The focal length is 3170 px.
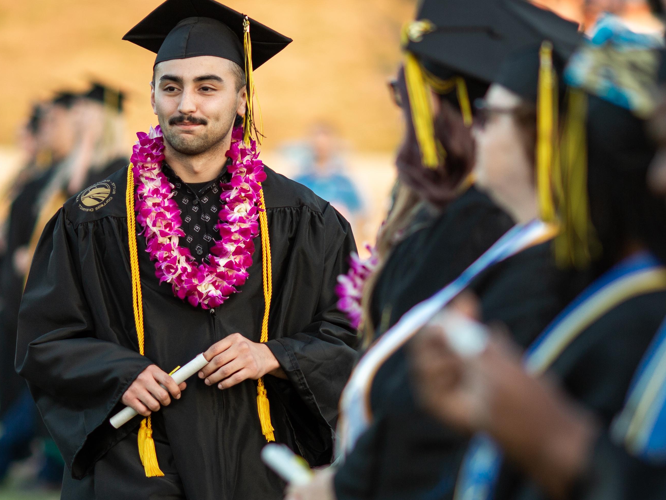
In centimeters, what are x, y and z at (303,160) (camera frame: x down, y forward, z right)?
(-88, 3108, -29)

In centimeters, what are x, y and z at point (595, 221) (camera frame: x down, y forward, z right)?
(-4, 446, 37)

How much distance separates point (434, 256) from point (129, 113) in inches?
1542

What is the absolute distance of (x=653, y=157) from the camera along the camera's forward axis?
14.4 feet

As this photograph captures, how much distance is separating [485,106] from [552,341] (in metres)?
0.93

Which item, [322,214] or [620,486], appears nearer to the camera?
[620,486]

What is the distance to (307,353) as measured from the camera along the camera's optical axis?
8441 mm

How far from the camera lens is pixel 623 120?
174 inches

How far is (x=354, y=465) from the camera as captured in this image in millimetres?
5232

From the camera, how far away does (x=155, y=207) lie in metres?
8.51

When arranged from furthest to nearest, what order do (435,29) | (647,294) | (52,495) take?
(52,495) → (435,29) → (647,294)

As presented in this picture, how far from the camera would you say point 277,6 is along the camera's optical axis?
66894 millimetres

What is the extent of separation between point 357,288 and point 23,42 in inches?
2221

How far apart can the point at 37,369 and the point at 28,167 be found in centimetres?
1501

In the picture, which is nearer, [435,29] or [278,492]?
[435,29]

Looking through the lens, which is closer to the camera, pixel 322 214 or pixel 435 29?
pixel 435 29

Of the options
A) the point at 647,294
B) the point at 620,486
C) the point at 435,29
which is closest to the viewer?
the point at 620,486

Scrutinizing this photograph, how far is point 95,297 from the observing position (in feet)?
27.7

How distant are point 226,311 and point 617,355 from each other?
434 cm

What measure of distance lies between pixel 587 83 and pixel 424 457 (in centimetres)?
91

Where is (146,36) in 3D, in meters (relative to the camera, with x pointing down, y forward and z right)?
(-0.61, 9.07, -0.53)

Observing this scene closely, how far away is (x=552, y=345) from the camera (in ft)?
14.4

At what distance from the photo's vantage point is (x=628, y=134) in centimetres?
441
